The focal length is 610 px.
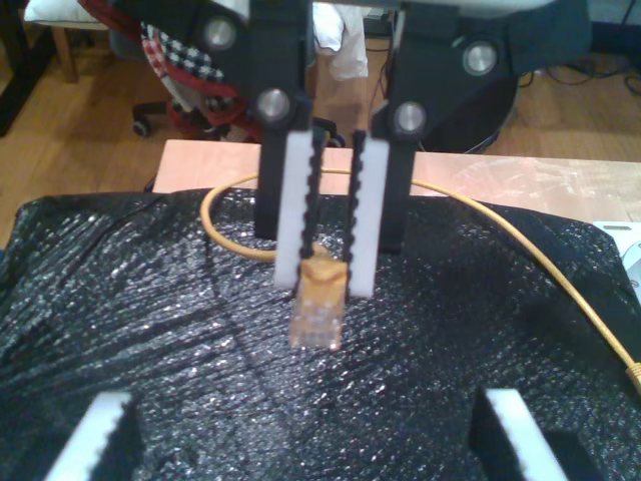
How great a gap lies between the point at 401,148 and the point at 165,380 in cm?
32.3

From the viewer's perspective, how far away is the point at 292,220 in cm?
16.5

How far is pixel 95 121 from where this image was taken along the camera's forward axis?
2030mm

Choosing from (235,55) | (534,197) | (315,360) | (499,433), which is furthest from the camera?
(534,197)

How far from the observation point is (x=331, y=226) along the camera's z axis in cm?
54.9

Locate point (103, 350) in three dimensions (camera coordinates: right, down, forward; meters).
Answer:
(-0.158, 0.076, 0.445)

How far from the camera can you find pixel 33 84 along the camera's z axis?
2162 mm

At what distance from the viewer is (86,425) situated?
11.4 centimetres

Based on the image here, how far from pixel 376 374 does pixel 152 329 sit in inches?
6.65

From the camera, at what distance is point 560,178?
691 mm

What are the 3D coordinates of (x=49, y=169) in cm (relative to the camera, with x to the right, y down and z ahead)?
(-82.4, -22.8, 186.6)

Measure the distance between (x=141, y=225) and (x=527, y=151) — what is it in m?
1.692

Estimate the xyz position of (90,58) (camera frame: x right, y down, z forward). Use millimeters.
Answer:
(-848, -684, 2262)

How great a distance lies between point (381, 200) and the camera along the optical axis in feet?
0.534

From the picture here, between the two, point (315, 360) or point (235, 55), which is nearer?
point (235, 55)

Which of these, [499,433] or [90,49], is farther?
[90,49]

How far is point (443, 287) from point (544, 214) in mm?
140

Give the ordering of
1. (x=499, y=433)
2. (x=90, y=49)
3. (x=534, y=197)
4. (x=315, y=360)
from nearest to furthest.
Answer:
(x=499, y=433) → (x=315, y=360) → (x=534, y=197) → (x=90, y=49)

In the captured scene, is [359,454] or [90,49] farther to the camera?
[90,49]

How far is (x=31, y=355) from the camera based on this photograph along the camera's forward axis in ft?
1.444

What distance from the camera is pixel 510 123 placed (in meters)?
2.073

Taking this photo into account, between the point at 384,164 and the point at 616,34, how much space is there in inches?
101.44

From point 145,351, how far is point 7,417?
0.096 metres
